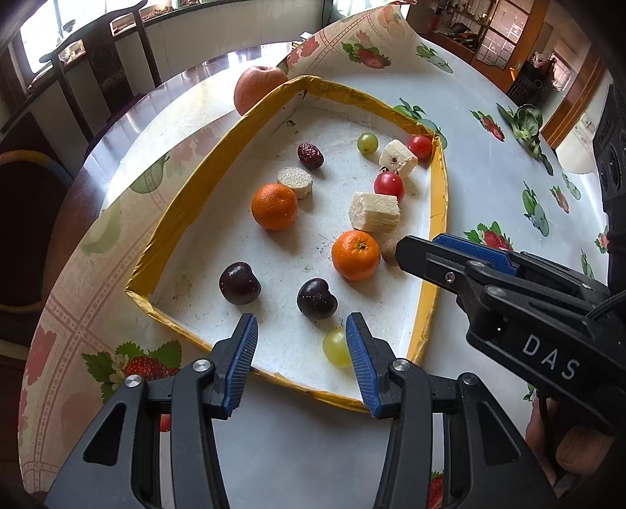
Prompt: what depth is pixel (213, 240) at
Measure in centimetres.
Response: 17.8 centimetres.

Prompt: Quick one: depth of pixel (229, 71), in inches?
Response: 15.2 inches.

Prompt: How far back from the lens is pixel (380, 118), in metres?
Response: 0.241 metres.

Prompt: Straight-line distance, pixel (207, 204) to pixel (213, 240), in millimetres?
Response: 29 millimetres.

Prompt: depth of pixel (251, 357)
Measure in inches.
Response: 4.0 inches.

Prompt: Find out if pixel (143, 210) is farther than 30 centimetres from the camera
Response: No.

